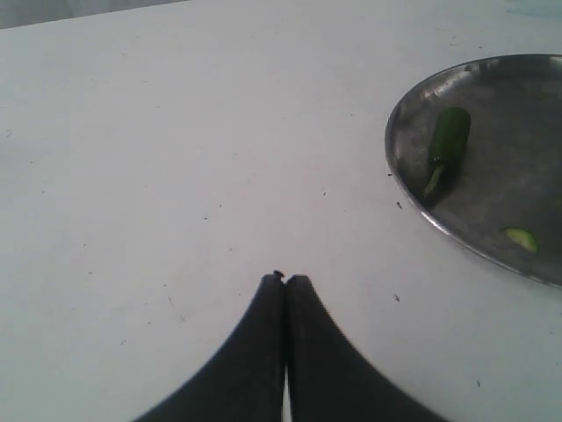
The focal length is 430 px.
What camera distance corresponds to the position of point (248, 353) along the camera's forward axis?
7.8 centimetres

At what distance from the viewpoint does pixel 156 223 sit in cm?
31.5

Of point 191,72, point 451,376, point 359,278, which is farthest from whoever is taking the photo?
point 191,72

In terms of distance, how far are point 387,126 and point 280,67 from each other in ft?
0.560

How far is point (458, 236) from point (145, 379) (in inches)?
7.84

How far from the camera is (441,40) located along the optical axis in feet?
1.598

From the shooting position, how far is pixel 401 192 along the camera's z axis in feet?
1.040

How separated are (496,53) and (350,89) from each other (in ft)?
0.522

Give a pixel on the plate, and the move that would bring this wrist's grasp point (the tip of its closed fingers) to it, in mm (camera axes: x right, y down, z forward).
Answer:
(413,189), offset (94, -33, 190)

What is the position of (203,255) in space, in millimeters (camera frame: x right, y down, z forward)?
(-51, 43, 289)

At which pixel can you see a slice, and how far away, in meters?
[520, 237], 0.271 meters

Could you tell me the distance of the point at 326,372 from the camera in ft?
0.236

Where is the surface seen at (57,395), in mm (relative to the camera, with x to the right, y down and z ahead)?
(-116, 107, 229)

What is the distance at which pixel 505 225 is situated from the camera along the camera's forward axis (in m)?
0.280

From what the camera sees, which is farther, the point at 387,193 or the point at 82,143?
the point at 82,143

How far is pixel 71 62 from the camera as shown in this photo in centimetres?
53.6

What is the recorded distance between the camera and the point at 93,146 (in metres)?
0.396

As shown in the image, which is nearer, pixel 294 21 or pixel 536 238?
pixel 536 238
